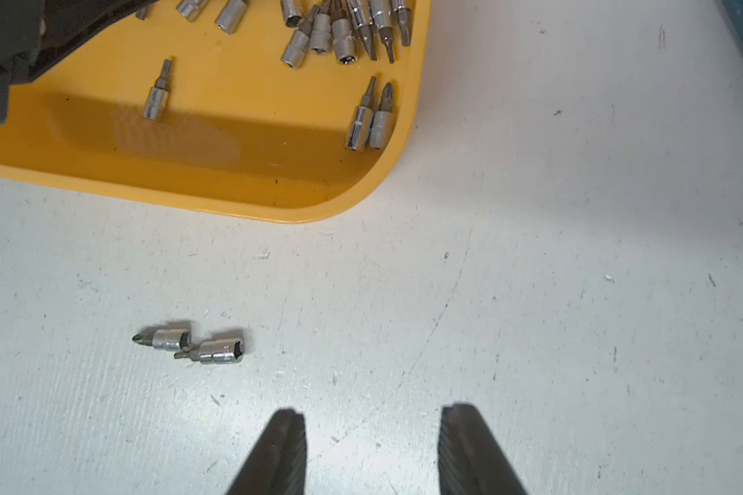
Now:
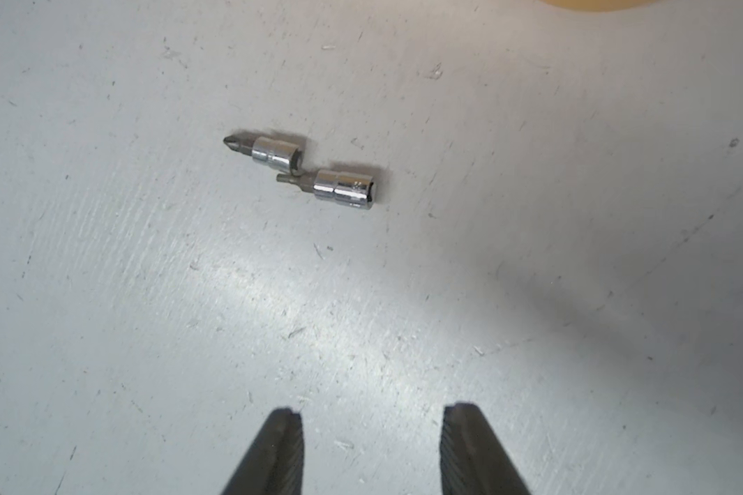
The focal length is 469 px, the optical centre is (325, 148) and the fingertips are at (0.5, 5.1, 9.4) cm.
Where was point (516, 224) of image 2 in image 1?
[337, 343]
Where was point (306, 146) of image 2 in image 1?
[191, 327]
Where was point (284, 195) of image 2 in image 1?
[183, 366]
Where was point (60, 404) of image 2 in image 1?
out of view
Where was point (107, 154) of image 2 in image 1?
[48, 371]
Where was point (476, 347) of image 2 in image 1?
[333, 436]
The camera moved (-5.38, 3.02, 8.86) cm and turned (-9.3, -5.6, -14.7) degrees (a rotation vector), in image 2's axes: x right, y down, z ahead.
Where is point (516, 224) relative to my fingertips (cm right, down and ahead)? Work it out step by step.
Match in image 1: (337, 343)
Lens distortion: small
With the camera's turn undone = (337, 343) rotated by (9.3, 5.6, 14.7) degrees = (343, 262)
Shift in x = 343 - 516 = -173 px
Pixels from centre = 343 - 325 = 18 px
Depth = (focal length * move right - pixels from centre * move ahead) / shift = (469 * (-5.38) - 18 * 8.86) / (-173) = (-2523.22 - 159.48) / (-173) = -2682.7 / (-173) = 15.5 cm
Right of the camera: about 6.3 cm
Down from the camera: about 2.3 cm
From the fingertips = (right, down, depth) - fingertips = (6.3, 2.3, 15.5) - (0.5, 5.1, 9.4) = (5.8, -2.8, 6.1) cm
Is that point where the fingertips would close? no
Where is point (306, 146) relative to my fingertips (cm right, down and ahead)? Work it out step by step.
Match in image 1: (191, 327)
Lens distortion: small
With the camera's turn undone = (191, 327) rotated by (9.3, 5.6, 14.7) degrees = (215, 211)
Shift in x = 215 - 306 = -91 px
Pixels from centre = 215 - 325 = -110 px
Depth = (focal length * move right - pixels from centre * move ahead) / shift = (469 * (-5.38) - (-110) * 8.86) / (-91) = (-2523.22 - (-974.6)) / (-91) = -1548.62 / (-91) = 17.0 cm
Right of the camera = (x - centre x) * depth / focal length = (306 - 325) * 17.0 / 469 = -0.7 cm
Down from the camera = (y - centre y) * depth / focal length = (146 - 148) * 17.0 / 469 = -0.1 cm
From the fingertips = (right, down, depth) - fingertips = (-0.7, -0.1, 17.0) - (0.5, 5.1, 9.4) = (-1.2, -5.2, 7.6) cm
Is that point where the fingertips would close? no
